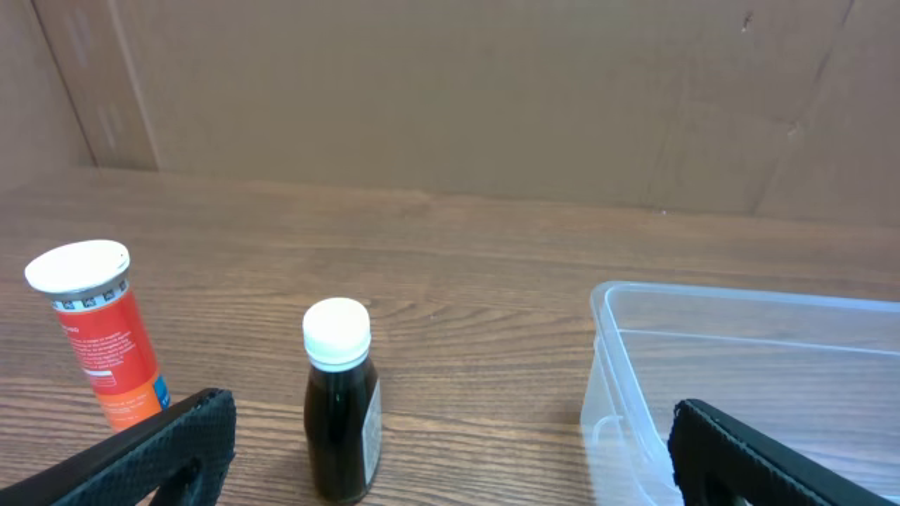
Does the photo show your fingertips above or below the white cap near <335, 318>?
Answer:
below
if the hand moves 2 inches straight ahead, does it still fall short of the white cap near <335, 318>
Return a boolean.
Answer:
true
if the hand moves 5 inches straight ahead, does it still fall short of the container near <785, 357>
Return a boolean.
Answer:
true
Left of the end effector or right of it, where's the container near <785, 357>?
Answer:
right
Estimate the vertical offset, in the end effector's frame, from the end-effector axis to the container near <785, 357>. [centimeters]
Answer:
down 11.0
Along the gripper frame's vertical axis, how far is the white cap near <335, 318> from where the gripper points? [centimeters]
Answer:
down 4.6
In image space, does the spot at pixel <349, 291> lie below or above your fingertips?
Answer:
above
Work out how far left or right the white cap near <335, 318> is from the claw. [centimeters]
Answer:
left 5.2
